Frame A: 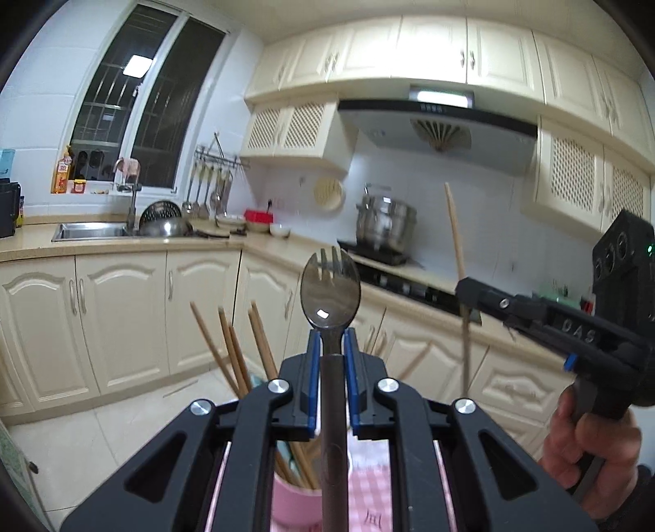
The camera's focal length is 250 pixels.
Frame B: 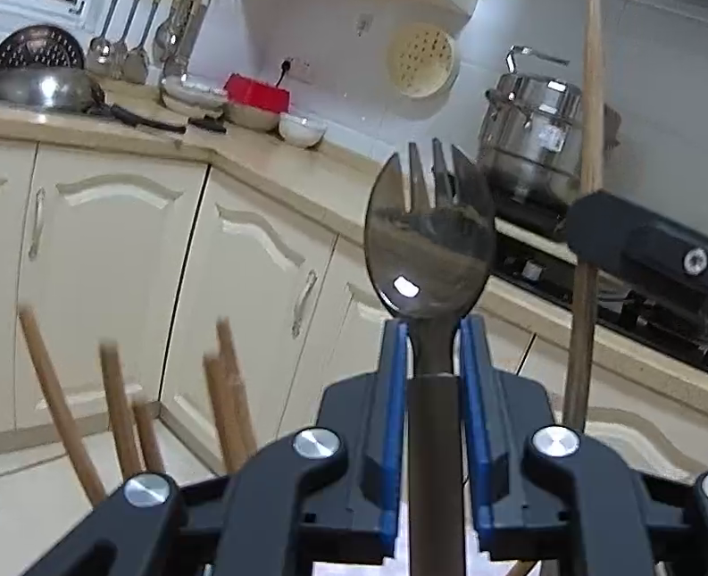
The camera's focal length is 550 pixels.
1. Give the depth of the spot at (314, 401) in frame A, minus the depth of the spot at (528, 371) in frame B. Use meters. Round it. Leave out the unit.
-0.75
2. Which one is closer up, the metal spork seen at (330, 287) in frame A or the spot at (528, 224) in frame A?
metal spork seen at (330, 287) in frame A
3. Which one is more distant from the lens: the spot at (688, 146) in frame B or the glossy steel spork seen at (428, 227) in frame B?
spot at (688, 146) in frame B
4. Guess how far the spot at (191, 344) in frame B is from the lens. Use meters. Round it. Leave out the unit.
1.32
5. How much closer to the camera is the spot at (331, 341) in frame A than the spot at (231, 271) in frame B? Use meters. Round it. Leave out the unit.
1.08
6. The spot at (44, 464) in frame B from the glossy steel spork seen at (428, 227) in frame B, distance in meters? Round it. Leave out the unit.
1.35
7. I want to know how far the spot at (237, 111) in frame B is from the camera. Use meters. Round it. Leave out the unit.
1.65
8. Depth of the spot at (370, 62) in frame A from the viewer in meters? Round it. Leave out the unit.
0.95
